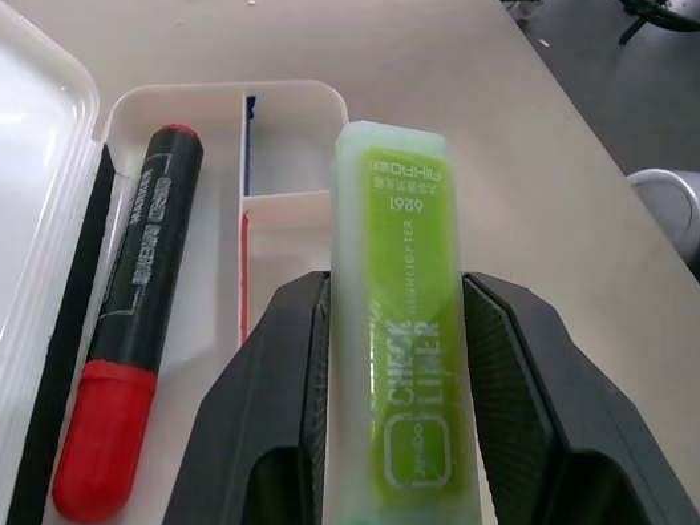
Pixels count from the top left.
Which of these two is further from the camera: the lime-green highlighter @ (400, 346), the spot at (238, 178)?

spot at (238, 178)

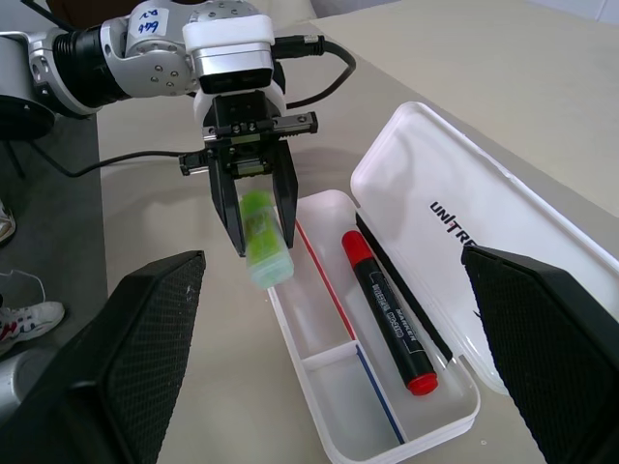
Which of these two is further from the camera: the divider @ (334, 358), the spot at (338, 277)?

spot at (338, 277)

